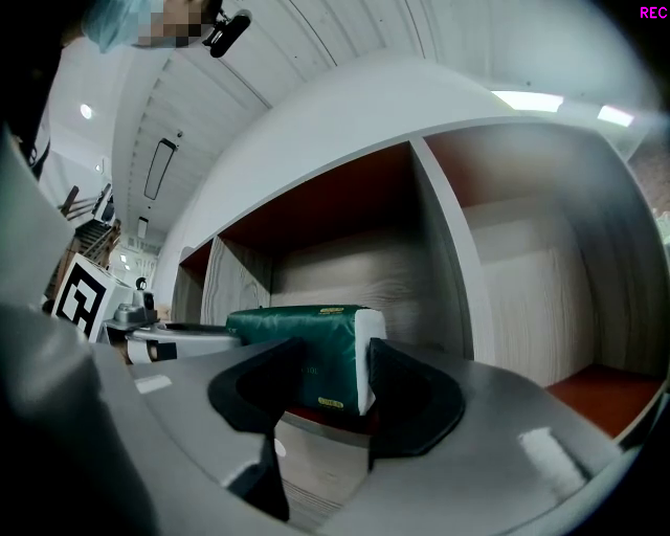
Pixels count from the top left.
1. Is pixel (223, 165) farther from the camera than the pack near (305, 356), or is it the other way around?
Pixel (223, 165)
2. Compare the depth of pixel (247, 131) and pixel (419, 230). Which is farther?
Pixel (247, 131)
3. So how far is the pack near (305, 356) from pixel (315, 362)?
0.9cm
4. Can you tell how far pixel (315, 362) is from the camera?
9.7cm
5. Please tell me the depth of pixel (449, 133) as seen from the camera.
9.2cm
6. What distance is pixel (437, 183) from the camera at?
8.8cm
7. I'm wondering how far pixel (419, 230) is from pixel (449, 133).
13.7cm
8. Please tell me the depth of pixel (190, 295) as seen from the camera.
37.6cm
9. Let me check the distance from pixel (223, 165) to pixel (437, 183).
155.7cm
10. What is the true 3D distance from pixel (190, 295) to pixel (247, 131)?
152.2cm
